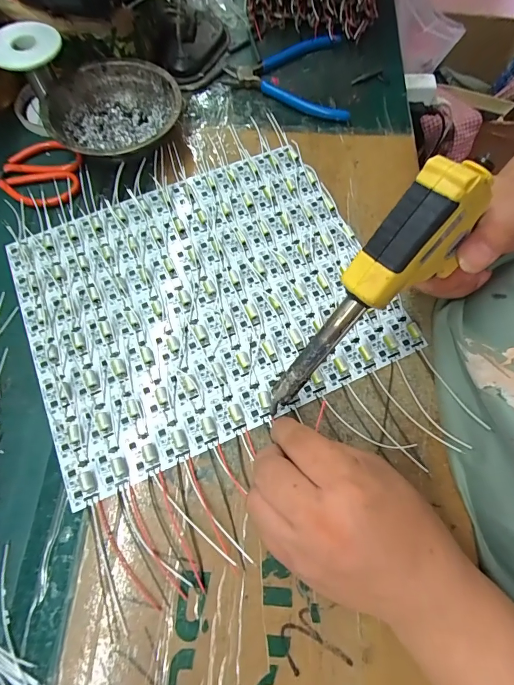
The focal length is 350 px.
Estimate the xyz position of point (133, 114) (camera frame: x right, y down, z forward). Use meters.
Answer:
(-0.128, -0.237, 0.368)

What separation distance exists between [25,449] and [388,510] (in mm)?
250

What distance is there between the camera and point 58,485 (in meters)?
0.249

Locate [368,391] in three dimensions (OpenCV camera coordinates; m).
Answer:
(0.087, 0.039, 0.274)

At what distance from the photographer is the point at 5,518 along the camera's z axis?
9.45 inches

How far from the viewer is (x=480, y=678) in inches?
6.54

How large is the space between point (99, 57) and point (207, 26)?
5.56 inches

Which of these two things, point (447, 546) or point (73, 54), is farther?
point (73, 54)

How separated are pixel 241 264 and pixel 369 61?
302 millimetres

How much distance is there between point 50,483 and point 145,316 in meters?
0.141

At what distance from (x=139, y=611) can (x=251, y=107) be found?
46.4 centimetres

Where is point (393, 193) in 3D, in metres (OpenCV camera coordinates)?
(0.132, -0.145, 0.345)

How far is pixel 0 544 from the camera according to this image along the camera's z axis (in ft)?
0.768

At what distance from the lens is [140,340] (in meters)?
0.285

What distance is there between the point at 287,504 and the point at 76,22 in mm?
468

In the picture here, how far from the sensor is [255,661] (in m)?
0.212

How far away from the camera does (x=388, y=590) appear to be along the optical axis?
0.580 feet

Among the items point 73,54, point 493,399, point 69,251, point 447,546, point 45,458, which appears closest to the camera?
point 447,546

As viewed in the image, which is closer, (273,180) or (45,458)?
(45,458)

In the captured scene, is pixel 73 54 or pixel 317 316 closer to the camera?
pixel 317 316

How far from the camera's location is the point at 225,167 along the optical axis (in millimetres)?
348

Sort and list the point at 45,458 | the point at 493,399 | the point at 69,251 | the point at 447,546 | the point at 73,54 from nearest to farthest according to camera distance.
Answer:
the point at 447,546
the point at 493,399
the point at 45,458
the point at 69,251
the point at 73,54

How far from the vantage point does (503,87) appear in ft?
2.817
